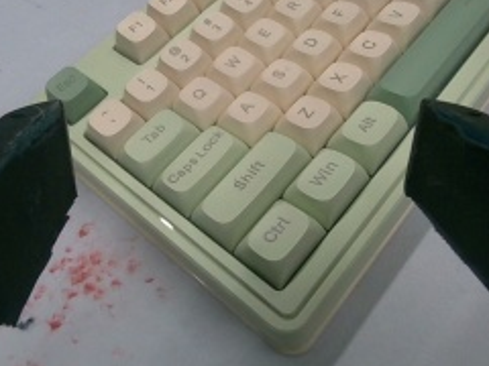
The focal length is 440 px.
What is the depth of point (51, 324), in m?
0.16
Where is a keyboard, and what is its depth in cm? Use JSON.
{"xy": [343, 15], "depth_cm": 17.1}
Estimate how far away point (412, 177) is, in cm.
9.8
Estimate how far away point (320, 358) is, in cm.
13.3
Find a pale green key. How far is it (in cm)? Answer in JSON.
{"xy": [243, 196], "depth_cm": 13.6}
